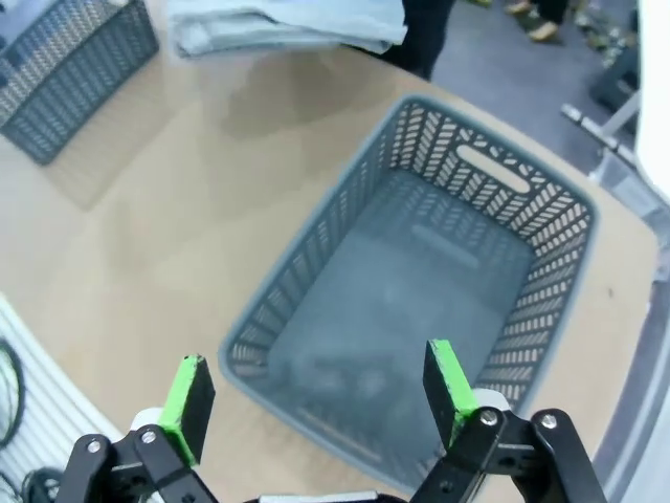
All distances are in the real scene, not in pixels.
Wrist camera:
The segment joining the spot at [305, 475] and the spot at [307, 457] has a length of 0.02m.
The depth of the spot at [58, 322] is 0.39m.
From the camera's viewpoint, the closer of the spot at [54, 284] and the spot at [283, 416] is the spot at [283, 416].
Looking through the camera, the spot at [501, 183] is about 0.36m away.
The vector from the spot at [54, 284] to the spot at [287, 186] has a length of 0.33m.
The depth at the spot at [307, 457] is 0.35m.
